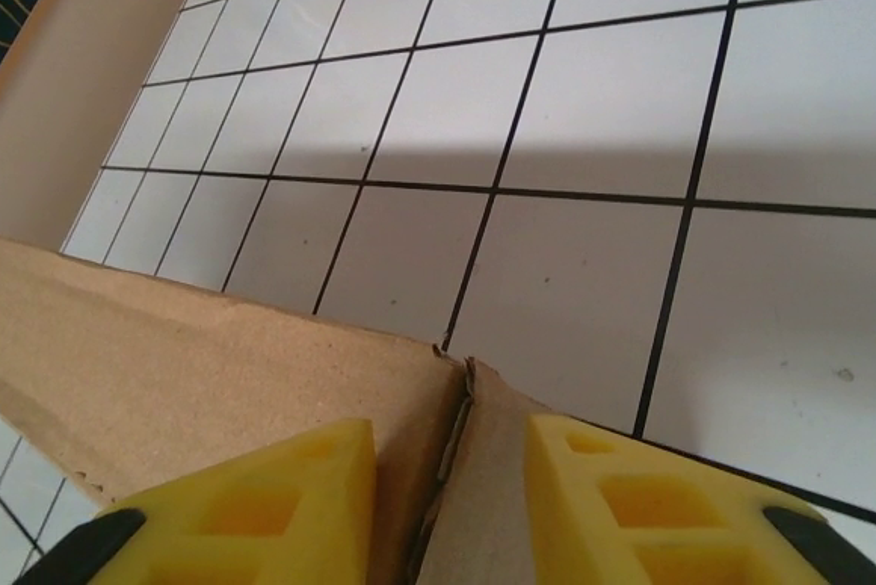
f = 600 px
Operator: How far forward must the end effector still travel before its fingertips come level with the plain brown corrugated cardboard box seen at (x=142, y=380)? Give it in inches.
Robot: That'd be 2.1in.
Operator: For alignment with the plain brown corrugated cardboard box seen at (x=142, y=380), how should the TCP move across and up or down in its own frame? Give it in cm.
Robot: You'd move 7.9cm left and 3.2cm down.
